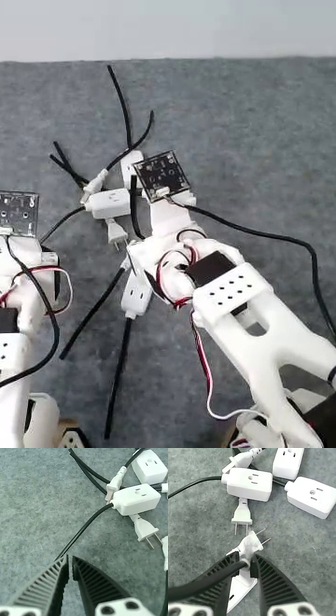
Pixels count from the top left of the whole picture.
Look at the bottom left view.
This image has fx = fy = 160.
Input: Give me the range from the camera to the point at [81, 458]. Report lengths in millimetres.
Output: 240 millimetres
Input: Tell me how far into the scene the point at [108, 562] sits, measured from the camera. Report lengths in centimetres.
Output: 18.0 centimetres
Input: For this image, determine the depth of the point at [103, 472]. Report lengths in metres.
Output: 0.227 metres
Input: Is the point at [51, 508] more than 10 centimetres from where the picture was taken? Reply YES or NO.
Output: YES
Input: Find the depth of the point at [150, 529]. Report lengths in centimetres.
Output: 17.8 centimetres
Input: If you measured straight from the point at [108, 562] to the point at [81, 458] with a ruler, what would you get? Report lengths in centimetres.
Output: 16.0 centimetres
